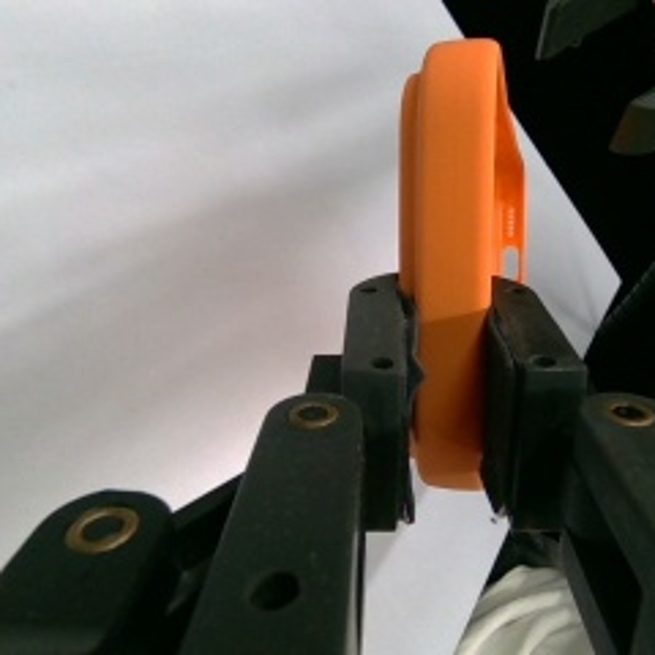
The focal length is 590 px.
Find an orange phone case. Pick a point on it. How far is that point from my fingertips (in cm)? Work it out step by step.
Where the fingertips would meet: pixel (454, 361), depth ≈ 11.2 cm
Orange phone case: pixel (462, 173), depth ≈ 9.8 cm
Forward = object depth − fingertip depth = 9.8 − 11.2 = -1.4 cm
Right of the fingertips ≈ 0.0 cm
Down from the fingertips ≈ -3.2 cm
Total distance = √(forward² + right² + down²) = √((-1.4)² + 0.0² + (-3.2)²) = 3.5 cm
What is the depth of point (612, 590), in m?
0.069
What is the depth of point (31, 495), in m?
0.149
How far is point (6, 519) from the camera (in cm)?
14.4
